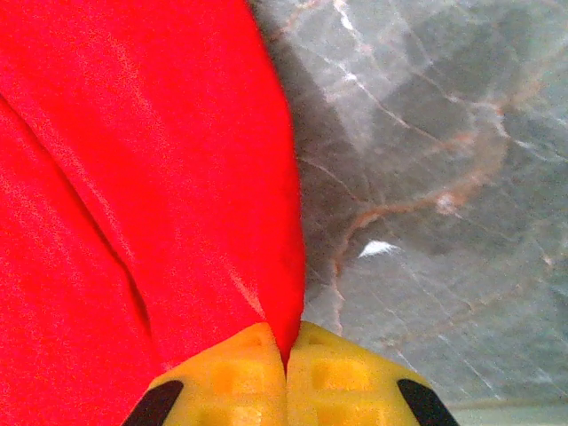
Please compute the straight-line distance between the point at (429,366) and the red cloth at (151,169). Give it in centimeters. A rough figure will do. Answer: 13
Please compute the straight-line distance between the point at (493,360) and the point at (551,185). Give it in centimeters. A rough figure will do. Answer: 6
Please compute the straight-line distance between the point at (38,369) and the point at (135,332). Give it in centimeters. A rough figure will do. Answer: 8
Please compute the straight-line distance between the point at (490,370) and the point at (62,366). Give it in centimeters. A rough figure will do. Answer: 20
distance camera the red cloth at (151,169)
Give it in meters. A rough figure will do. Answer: 0.13
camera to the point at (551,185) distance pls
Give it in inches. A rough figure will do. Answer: 4
